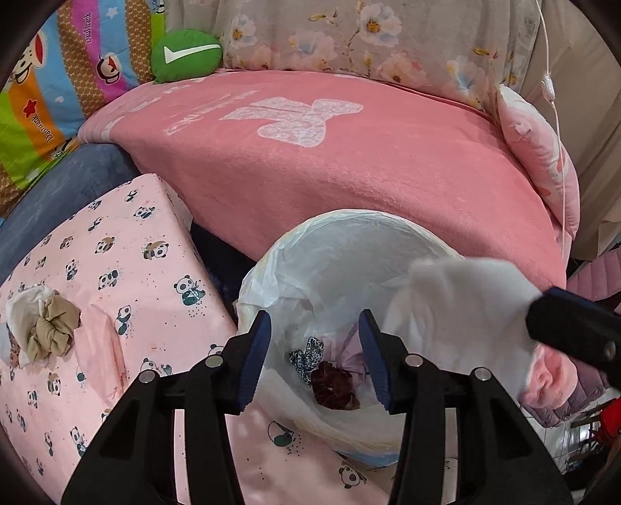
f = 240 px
Could you estimate how far the surface at (x=379, y=122) is from the camera (centimeters)? Number only. -> 39.9
Camera distance of the surface at (x=483, y=345) (centimeters)? Number only. -> 17.6
Is the camera closer to the surface at (x=348, y=206) than to the surface at (x=346, y=282)? -> Yes.
What's the z-distance of the surface at (x=505, y=241) from the camera (centimeters)? Number only. -> 24.4
Going by depth from the camera, is the surface at (x=499, y=134) the nearer one relative to the surface at (x=462, y=267)? -> No.
